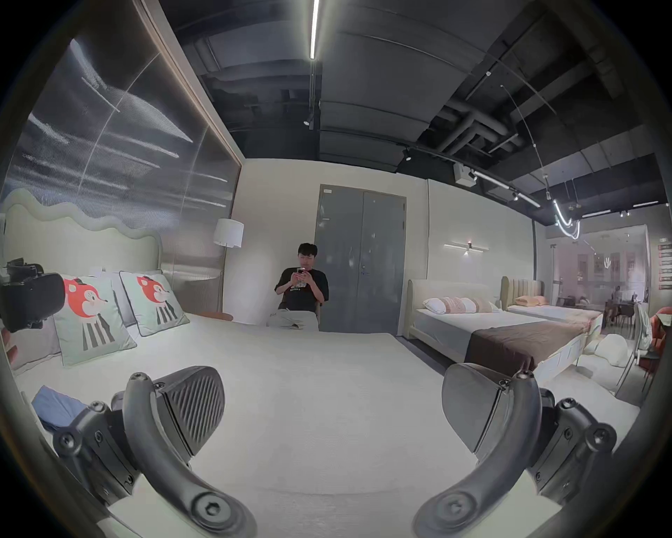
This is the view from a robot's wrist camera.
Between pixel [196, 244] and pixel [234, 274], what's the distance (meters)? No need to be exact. I get 0.90 meters.
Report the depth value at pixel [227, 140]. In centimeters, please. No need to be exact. Roughly 217 centimeters from the viewpoint.
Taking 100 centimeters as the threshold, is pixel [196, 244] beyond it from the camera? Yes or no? Yes
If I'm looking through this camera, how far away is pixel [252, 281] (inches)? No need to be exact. The depth is 112 inches.
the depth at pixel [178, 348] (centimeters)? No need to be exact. It's about 71 centimeters away.
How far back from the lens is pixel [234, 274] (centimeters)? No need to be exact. It's 283 centimeters away.
